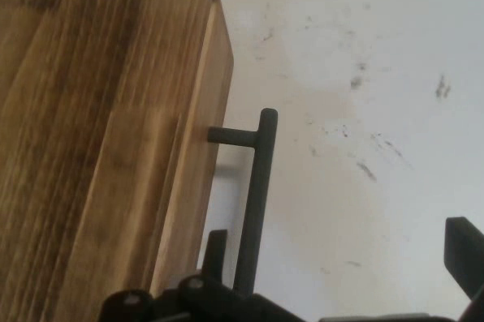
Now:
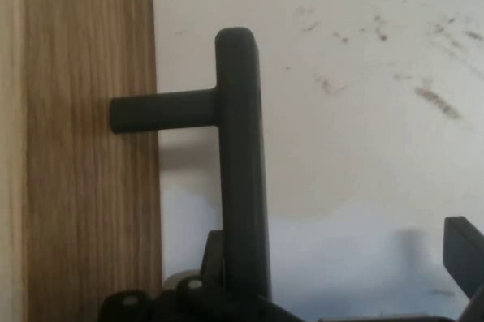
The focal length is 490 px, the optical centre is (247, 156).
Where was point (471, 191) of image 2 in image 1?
[375, 216]
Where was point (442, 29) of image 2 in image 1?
[375, 137]
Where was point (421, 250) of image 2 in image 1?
[346, 240]
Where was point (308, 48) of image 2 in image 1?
[309, 132]
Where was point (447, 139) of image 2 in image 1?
[368, 189]
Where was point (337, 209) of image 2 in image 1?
[308, 213]
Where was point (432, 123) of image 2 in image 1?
[362, 180]
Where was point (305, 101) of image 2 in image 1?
[302, 157]
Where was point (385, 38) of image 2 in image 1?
[347, 135]
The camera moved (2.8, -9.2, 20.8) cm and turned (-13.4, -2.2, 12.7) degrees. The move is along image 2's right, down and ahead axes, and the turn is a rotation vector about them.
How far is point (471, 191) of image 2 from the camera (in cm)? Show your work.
Same point in image 1: (375, 216)
Lens distortion: small
With the camera's turn undone = (375, 216) rotated by (13.4, 2.2, -12.7) degrees = (393, 69)
Disparity in y = 69 - 191 = -122 px
Pixels from centre = 69 - 156 = -87 px
Depth = (focal length * move down - pixels from centre * move ahead) / disparity = (490 * (-9.2) - (-87) * 20.8) / (-122) = (-4508 - (-1809.6)) / (-122) = -2698.4 / (-122) = 22.1 cm
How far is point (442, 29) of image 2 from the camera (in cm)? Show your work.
Same point in image 1: (375, 137)
Lens distortion: small
With the camera's turn undone = (375, 137) rotated by (13.4, 2.2, -12.7) degrees = (381, -13)
Disparity in x = 381 - 442 = -61 px
Pixels from centre = 381 - 247 = 134 px
Depth = (focal length * move right - pixels from centre * move ahead) / disparity = (490 * 2.8 - 134 * 20.8) / (-61) = (1372 - 2787.2) / (-61) = -1415.2 / (-61) = 23.2 cm
